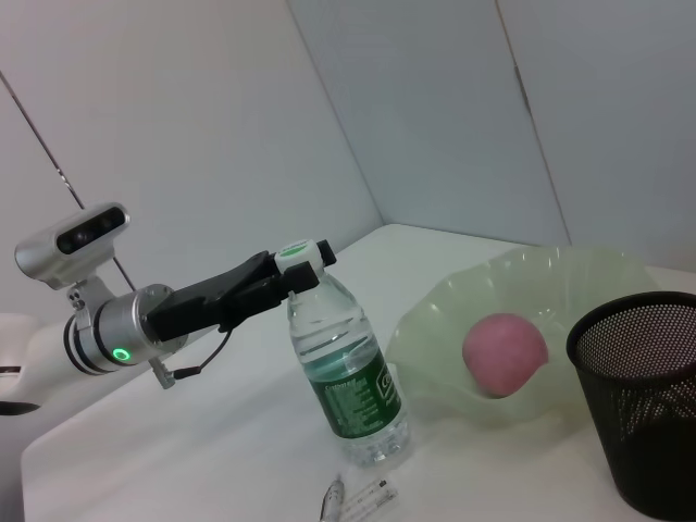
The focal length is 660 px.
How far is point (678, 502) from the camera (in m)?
0.364
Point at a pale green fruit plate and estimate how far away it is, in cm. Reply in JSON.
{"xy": [545, 285], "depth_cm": 59.8}
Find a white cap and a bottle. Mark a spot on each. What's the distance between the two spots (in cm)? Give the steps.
White cap: at (298, 252), depth ≈ 47.3 cm
Bottle: at (337, 348), depth ≈ 48.1 cm
Offset in the image plane ≈ 7.5 cm
Depth offset = 48.1 − 47.3 = 0.8 cm
Straight-line distance = √(offset in the image plane² + depth offset²) = √(7.5² + 0.8²) = 7.5 cm
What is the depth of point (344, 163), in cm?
100.6
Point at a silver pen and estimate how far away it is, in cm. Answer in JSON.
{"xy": [332, 502], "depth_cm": 49.2}
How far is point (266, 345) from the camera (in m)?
0.812
